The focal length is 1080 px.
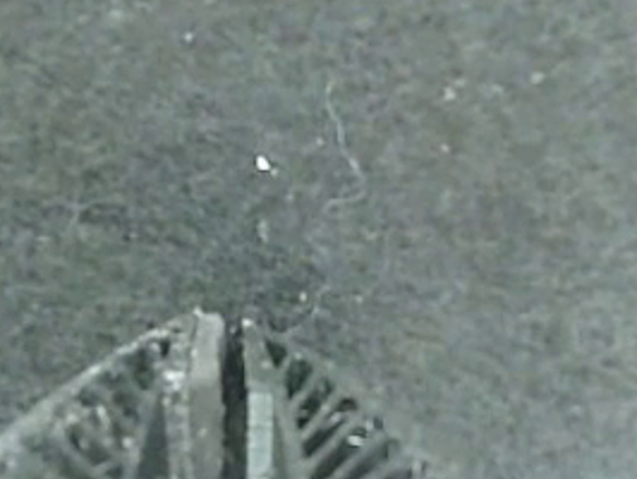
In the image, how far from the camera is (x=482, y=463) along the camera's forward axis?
4.75 inches

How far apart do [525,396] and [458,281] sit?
0.048 ft

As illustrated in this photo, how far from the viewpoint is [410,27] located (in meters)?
0.11

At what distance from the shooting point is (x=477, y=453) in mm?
120

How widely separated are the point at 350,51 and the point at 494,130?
0.02m

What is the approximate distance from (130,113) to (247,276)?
0.071ft

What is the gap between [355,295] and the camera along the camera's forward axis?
4.63 inches

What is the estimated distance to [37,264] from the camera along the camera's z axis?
0.12 meters

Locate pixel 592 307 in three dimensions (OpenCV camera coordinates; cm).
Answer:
(3.0, 0.7, 11.8)

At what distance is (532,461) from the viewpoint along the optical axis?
4.73 inches

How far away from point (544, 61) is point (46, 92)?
2.08 inches

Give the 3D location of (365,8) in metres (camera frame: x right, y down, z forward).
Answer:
(0.005, -0.023, 0.108)

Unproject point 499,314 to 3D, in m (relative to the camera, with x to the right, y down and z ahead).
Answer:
(0.020, 0.008, 0.118)

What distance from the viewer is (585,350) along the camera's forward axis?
118mm

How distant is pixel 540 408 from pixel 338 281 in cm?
2.6

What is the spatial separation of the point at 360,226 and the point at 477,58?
0.071ft

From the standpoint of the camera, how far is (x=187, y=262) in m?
0.12

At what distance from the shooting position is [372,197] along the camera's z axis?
0.12m
